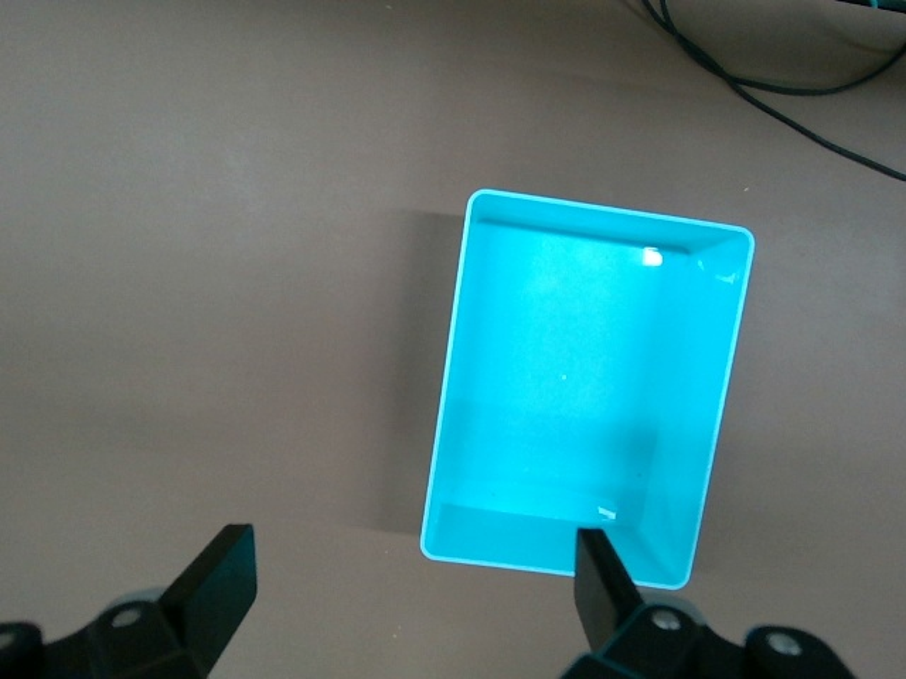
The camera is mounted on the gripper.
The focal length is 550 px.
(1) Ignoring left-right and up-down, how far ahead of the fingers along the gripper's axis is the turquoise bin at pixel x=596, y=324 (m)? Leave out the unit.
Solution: 0.399
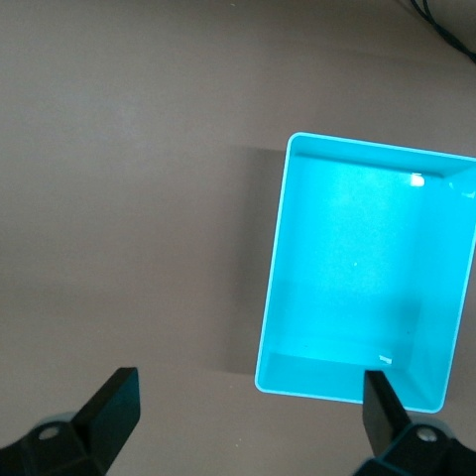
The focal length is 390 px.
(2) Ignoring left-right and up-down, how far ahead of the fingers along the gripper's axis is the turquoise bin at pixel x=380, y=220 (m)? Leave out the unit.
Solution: 0.399
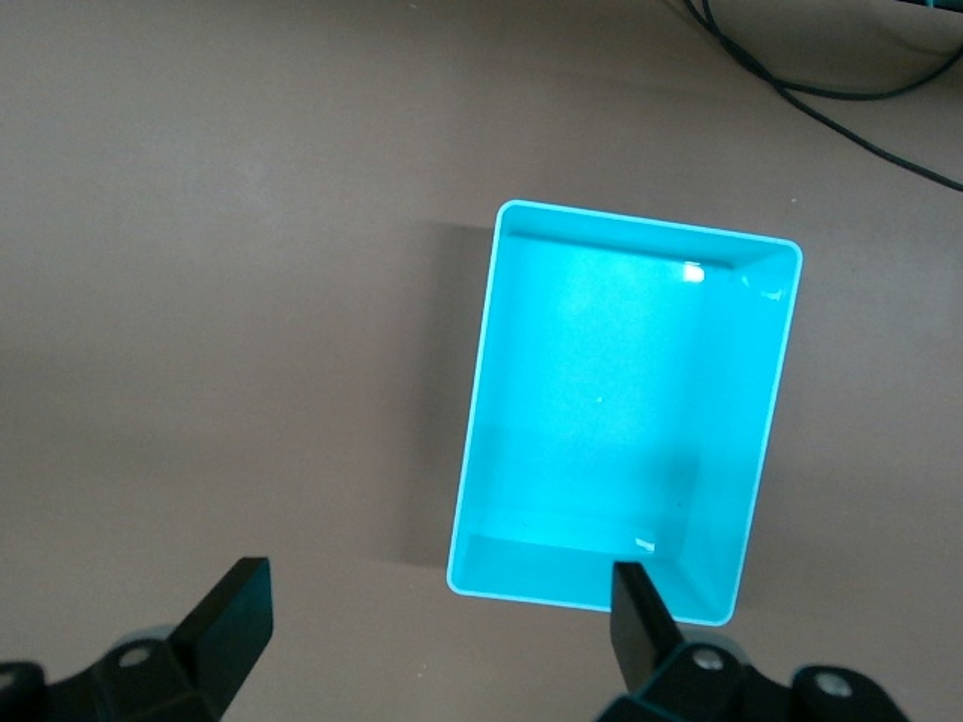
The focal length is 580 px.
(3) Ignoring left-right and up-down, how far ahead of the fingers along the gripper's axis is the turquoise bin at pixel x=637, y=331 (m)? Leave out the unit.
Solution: 0.399
